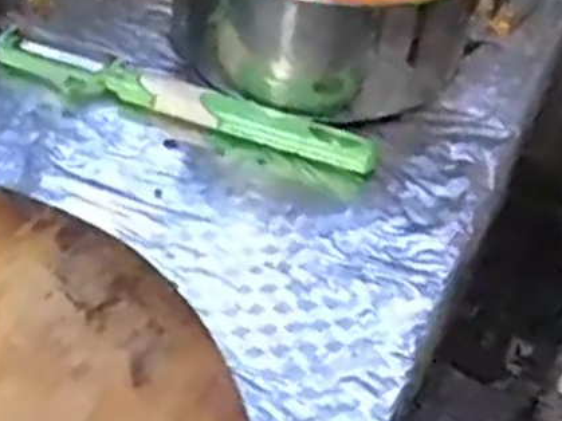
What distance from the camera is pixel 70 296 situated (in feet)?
1.093

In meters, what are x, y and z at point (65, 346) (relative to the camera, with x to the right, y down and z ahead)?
(-0.069, 0.044, 0.319)

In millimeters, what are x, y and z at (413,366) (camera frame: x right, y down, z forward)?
(47, 56, 366)

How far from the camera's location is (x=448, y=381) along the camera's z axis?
3.574ft

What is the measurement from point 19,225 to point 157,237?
0.060 metres

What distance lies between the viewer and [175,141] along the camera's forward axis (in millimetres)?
425

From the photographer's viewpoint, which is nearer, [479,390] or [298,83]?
[298,83]

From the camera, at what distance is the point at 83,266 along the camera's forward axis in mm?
341

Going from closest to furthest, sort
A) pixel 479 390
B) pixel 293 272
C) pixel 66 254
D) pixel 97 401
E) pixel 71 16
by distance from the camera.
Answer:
1. pixel 97 401
2. pixel 66 254
3. pixel 293 272
4. pixel 71 16
5. pixel 479 390

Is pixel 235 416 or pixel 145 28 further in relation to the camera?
pixel 145 28

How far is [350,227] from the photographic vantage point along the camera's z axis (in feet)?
1.336

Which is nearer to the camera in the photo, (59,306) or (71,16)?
(59,306)

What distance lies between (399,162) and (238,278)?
0.312 feet

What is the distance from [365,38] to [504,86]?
0.235 feet

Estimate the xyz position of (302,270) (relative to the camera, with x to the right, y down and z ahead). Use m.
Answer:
(0.008, 0.023, 0.388)

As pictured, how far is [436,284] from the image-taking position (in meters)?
0.392

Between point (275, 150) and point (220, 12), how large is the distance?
70mm

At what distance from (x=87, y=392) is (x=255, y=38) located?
7.84 inches

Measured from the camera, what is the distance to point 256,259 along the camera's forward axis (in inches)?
15.39

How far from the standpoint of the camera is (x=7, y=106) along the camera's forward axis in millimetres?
423

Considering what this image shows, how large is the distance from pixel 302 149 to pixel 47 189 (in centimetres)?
10.7

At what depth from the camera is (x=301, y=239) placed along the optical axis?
0.398 metres

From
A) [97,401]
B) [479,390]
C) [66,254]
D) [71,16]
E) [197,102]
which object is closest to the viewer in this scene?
[97,401]
